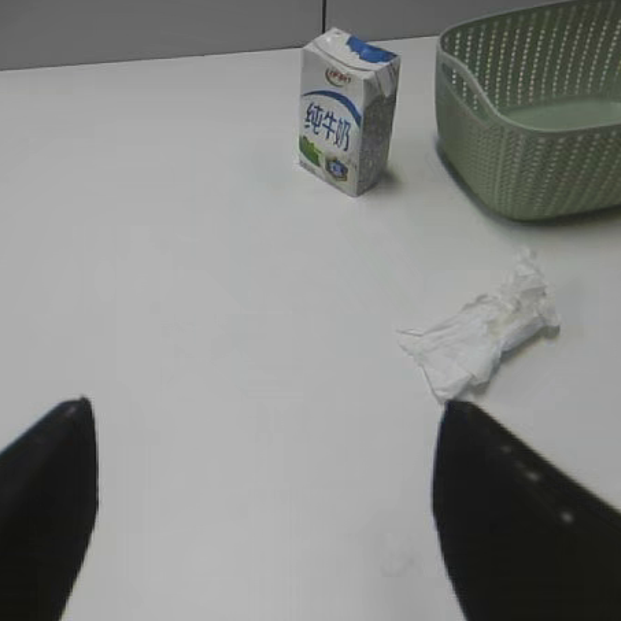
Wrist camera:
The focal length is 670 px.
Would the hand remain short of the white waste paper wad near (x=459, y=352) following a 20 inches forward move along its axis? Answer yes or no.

No

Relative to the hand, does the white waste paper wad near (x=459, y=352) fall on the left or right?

The answer is right.

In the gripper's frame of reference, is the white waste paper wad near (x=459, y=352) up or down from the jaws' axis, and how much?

It's 4.5 inches down in the gripper's frame.

